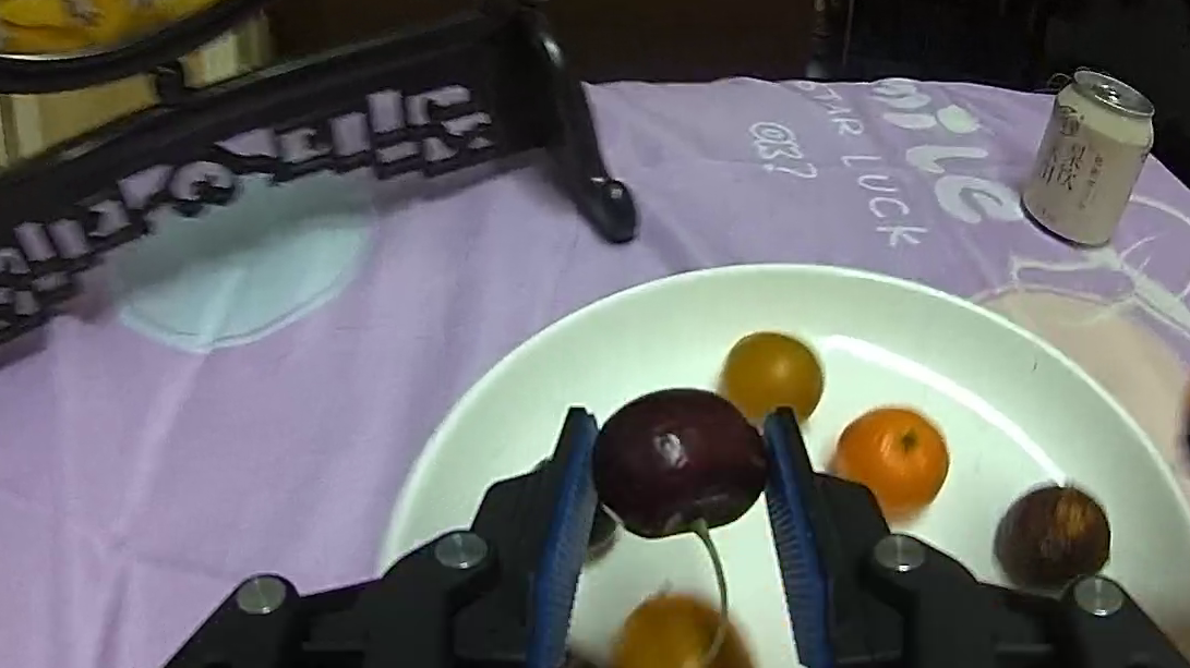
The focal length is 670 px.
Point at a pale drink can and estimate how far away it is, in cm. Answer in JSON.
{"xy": [1086, 164], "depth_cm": 32.0}
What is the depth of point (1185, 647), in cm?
13.8
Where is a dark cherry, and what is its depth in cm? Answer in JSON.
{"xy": [677, 474], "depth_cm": 10.4}
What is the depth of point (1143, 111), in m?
0.305
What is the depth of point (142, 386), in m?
0.223
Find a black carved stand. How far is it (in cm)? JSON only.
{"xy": [226, 130], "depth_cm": 24.3}
